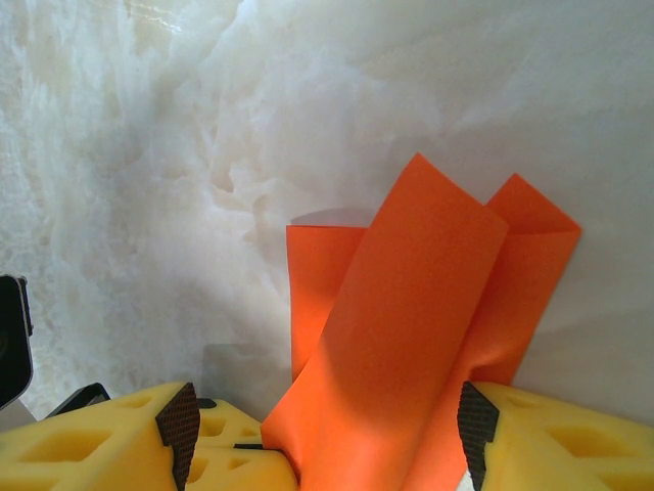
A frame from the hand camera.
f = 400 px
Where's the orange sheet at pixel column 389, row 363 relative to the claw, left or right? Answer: Right
